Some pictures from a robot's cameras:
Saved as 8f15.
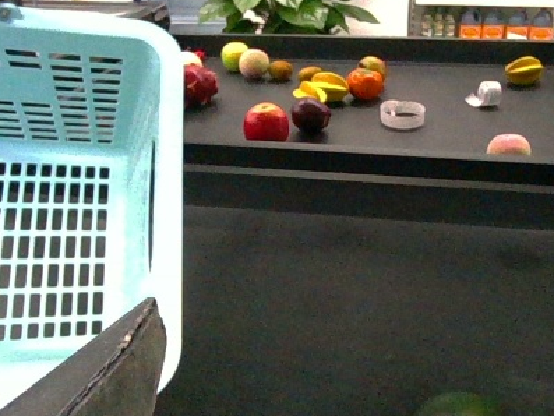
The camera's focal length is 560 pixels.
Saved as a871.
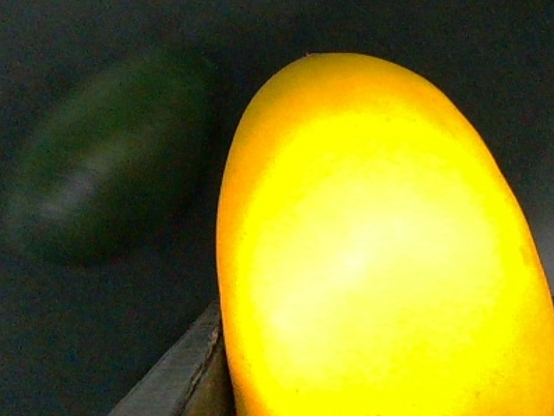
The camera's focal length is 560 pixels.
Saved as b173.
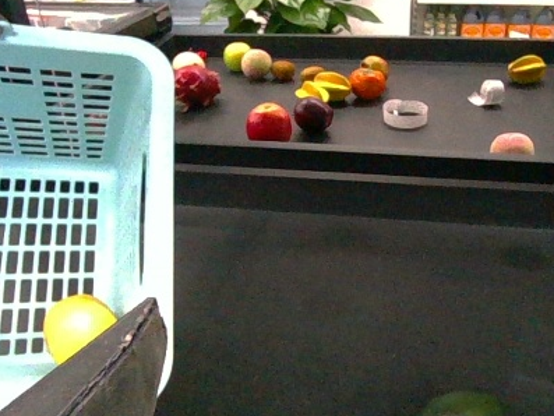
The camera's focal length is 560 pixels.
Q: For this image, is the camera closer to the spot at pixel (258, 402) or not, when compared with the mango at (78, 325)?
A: No
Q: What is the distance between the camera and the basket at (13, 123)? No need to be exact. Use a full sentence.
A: From where the picture was taken, the basket at (13, 123) is about 516 millimetres away.
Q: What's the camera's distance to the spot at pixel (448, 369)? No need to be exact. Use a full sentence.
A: From the lens, the spot at pixel (448, 369) is about 631 millimetres away.
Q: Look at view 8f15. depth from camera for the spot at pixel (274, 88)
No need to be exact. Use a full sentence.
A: The distance from the camera to the spot at pixel (274, 88) is 1395 millimetres.
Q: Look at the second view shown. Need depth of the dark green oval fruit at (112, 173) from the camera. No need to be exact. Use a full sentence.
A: The distance between the lens and the dark green oval fruit at (112, 173) is 215 millimetres.
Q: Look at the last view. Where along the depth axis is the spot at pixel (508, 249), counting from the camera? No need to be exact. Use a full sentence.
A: Relative to the camera, the spot at pixel (508, 249) sits at a depth of 801 millimetres.
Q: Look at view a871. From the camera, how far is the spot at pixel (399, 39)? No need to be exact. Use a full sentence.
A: As far as I can tell, the spot at pixel (399, 39) is 241 millimetres from the camera.
